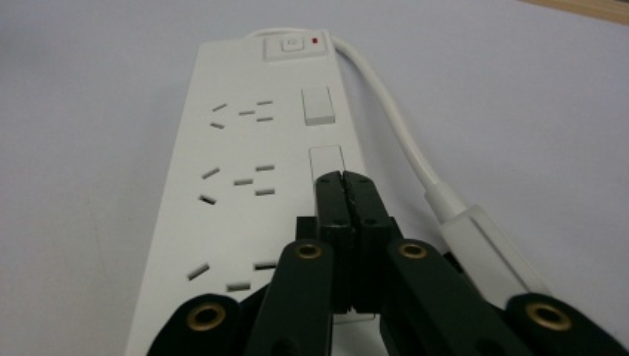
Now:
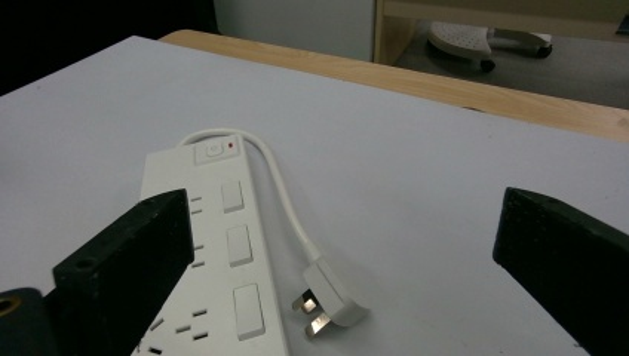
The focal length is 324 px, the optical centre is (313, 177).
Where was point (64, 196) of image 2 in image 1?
[97, 89]
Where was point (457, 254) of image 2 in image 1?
out of view
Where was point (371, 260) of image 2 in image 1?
[525, 228]
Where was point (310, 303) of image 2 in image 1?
hidden
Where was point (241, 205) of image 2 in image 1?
[330, 118]
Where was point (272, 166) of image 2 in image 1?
[371, 76]
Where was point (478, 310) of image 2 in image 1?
out of view
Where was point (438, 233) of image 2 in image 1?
out of view
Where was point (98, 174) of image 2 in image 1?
[139, 68]
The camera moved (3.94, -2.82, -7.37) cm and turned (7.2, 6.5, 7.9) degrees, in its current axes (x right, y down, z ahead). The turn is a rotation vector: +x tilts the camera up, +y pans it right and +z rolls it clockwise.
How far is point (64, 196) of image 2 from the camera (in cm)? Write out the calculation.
Same point in image 1: (97, 89)
Lens distortion: small
Corrected for the turn = (97, 89) rotated by (-7.2, -6.5, -7.9) degrees = (37, 160)
Disparity in y = 160 − 196 = -36 px
Pixels from centre = 160 − 177 = -17 px
Depth = (focal length × move down − pixels from centre × move ahead) ÷ disparity = (324 × (-2.82) − (-17) × (-7.37)) ÷ (-36) = (-913.68 − 125.29) ÷ (-36) = -1038.97 ÷ (-36) = 28.9 cm
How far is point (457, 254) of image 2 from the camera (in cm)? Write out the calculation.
Same point in image 1: out of view, so can't triangulate
Depth by eye ≈ 21.7 cm
